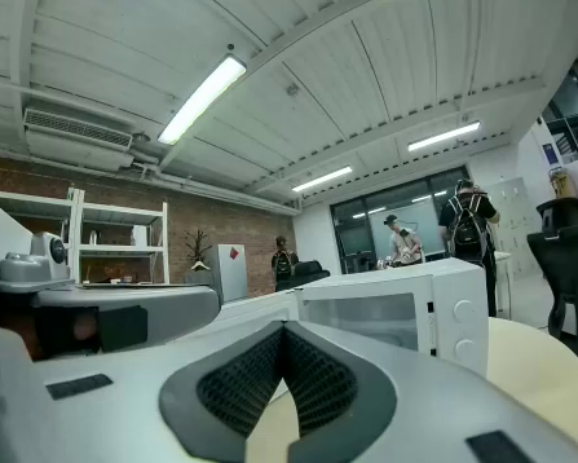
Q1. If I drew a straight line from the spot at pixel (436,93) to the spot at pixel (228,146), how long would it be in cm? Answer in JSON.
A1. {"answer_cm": 307}

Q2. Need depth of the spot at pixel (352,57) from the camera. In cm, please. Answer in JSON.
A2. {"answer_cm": 152}

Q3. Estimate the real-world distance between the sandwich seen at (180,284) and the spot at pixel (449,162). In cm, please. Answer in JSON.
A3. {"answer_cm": null}

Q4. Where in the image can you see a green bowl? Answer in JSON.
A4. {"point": null}

